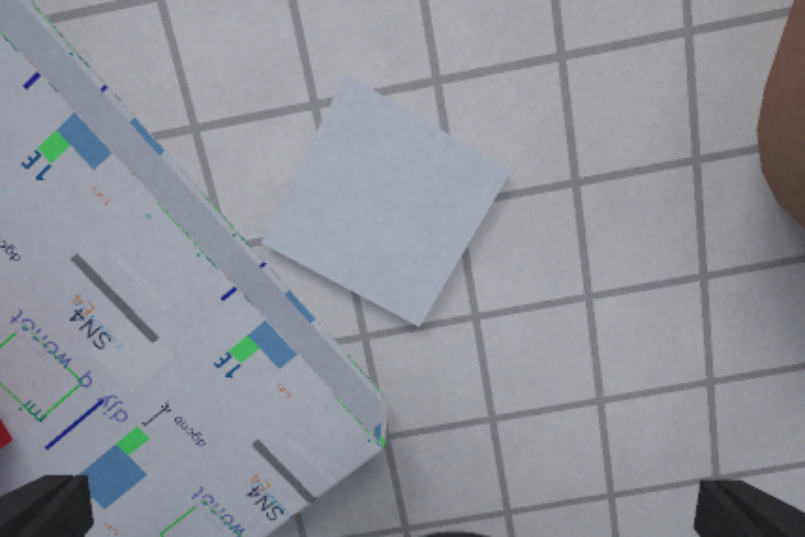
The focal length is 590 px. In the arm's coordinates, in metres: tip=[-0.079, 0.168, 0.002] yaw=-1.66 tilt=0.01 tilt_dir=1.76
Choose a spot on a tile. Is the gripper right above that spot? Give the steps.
Tile: pixel (383, 201)
Where the gripper would land: (401, 335)
Gap right in the image ≈ -0.005 m
Gap up in the image ≈ 0.040 m
Image right, in the arm's axes = (cos(yaw), sin(yaw)) = (cos(-1.66), sin(-1.66)) = (-0.089, -0.996)
Image up, in the arm's axes = (-sin(yaw), cos(yaw)) = (0.996, -0.089)
Move = gap right · image right + gap up · image up = -0.005 · (-0.089, -0.996) + 0.040 · (0.996, -0.089) = (0.040, 0.001) m
New position = tip + move = (-0.079, 0.168) + (0.040, 0.001) = (-0.039, 0.169) m
Length of the move = √(0.040² + 0.001²) = 0.040 m
Lined up (within 0.02 m)? 0.040 ≥ 0.02, so no
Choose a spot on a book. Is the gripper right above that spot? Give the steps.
Book: pixel (62, 308)
Where the gripper would land: (401, 335)
Gap right in the image ≈ -0.082 m
Gap up in the image ≈ 0.016 m
Image right, in the arm's axes = (cos(yaw), sin(yaw)) = (cos(-1.66), sin(-1.66)) = (-0.089, -0.996)
Image up, in the arm's axes = (-sin(yaw), cos(yaw)) = (0.996, -0.089)
Move = gap right · image right + gap up · image up = -0.082 · (-0.089, -0.996) + 0.016 · (0.996, -0.089) = (0.023, 0.080) m
New position = tip + move = (-0.079, 0.168) + (0.023, 0.080) = (-0.056, 0.248) m
Length of the move = √(0.023² + 0.080²) = 0.083 m
Lined up (within 0.02 m)? 0.083 ≥ 0.02, so no
